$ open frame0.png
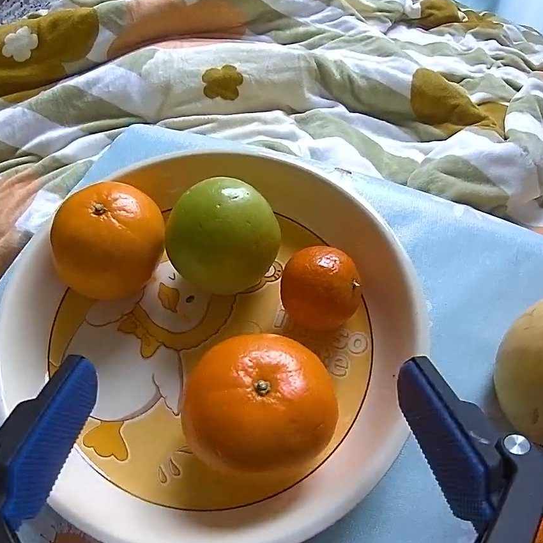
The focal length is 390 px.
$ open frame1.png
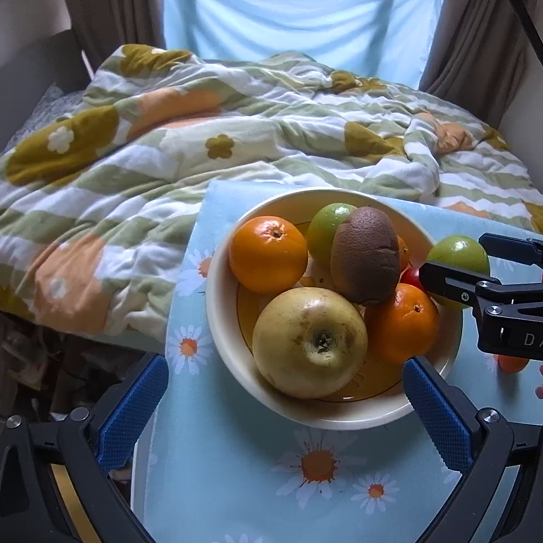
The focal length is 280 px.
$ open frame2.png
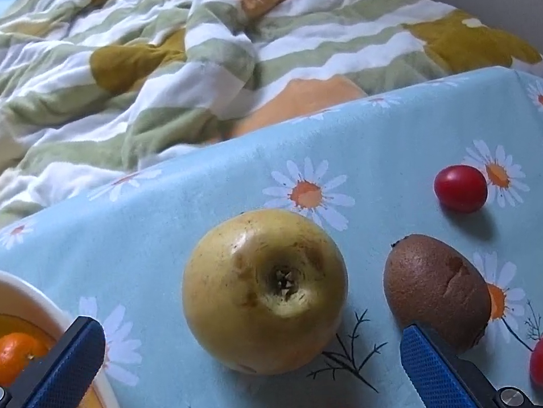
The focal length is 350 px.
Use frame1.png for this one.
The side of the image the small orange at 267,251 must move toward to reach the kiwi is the right.
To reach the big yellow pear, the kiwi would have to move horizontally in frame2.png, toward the left.
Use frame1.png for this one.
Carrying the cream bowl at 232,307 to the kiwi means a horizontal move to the right in the frame.
